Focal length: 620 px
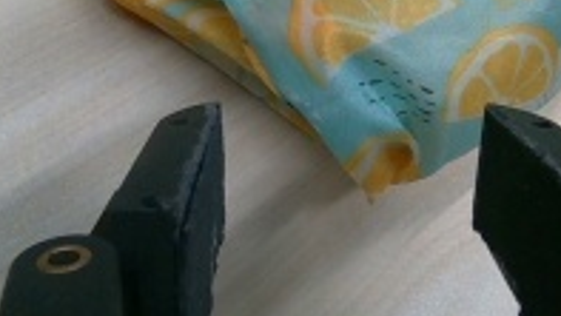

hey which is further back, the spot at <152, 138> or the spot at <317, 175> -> the spot at <317, 175>
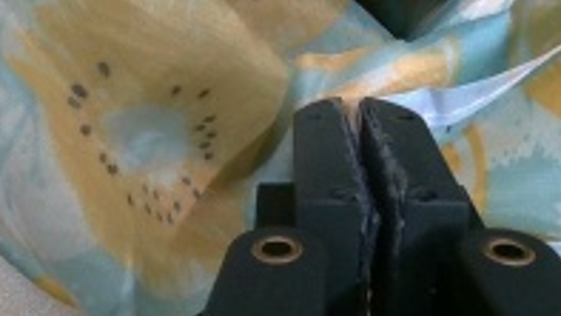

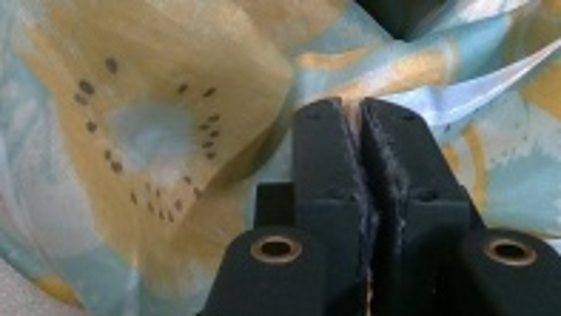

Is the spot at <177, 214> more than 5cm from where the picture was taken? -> yep
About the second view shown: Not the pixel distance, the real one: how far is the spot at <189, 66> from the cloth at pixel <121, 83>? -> roughly 1.7cm
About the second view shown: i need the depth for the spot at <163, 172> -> roughly 9.6cm
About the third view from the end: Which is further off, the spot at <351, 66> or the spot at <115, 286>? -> the spot at <351, 66>
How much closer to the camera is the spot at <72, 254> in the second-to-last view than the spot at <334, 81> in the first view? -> 2.1cm
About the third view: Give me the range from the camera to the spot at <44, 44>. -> roughly 8.5cm
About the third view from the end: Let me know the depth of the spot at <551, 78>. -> roughly 13.4cm
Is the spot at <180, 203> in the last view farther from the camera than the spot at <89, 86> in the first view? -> nope
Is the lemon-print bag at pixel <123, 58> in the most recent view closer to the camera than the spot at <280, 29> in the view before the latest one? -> yep
